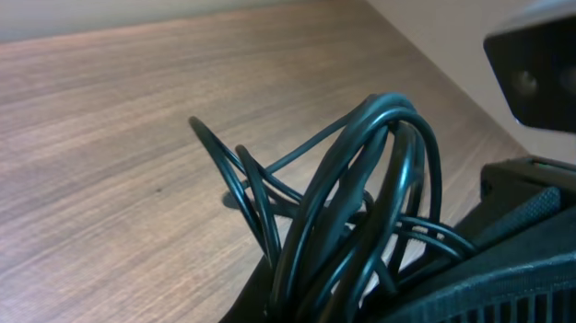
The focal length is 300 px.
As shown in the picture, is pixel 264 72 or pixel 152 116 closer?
pixel 152 116

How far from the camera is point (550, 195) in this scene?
9.6cm

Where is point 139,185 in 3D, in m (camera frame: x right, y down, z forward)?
(-0.167, 0.027, 0.336)

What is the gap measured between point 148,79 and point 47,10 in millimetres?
142

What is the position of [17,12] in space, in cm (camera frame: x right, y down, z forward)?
(-32.8, -18.1, 36.2)

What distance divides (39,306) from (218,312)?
15.2 cm

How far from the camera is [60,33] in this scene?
0.404 m

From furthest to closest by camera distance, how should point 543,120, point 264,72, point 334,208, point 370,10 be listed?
point 370,10, point 264,72, point 543,120, point 334,208

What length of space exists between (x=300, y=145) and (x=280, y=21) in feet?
1.037

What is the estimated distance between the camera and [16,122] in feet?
1.060

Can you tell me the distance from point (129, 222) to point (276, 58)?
1.216ft

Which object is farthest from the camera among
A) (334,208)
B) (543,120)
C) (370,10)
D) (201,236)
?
(370,10)

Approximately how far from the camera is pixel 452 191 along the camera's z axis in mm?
525

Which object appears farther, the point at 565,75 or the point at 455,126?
the point at 455,126

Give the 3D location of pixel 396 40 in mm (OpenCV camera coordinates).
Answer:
(277, -308, 760)

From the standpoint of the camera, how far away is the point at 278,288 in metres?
0.071

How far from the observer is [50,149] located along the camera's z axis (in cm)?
32.1

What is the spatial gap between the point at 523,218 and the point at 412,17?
0.813 meters

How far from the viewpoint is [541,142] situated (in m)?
0.681

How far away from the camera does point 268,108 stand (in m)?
0.471

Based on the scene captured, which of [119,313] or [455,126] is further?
[455,126]

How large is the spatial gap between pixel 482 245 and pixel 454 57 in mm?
786

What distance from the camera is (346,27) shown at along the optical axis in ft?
2.297
